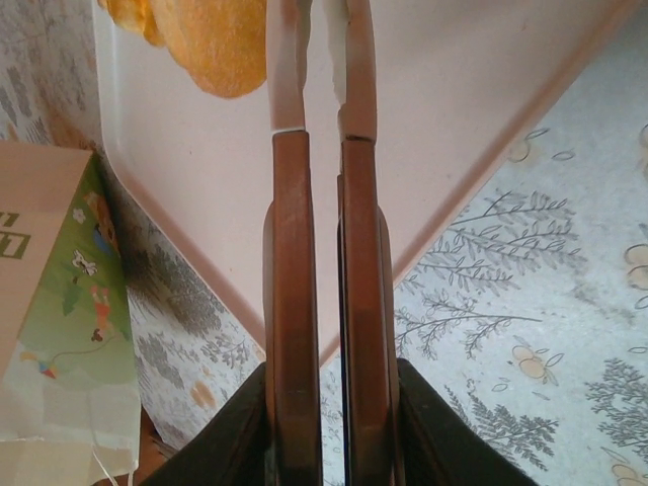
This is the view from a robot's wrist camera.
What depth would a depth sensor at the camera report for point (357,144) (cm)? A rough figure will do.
8 cm
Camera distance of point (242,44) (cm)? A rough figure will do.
16 cm
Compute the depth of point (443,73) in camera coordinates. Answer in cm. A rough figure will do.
14 cm
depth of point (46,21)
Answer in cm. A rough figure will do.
35 cm
